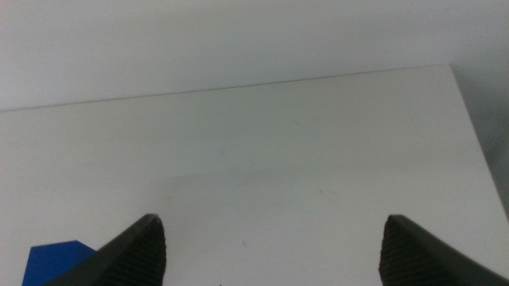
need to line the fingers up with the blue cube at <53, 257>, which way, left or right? left
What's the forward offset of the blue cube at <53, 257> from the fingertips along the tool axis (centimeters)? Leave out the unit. 20
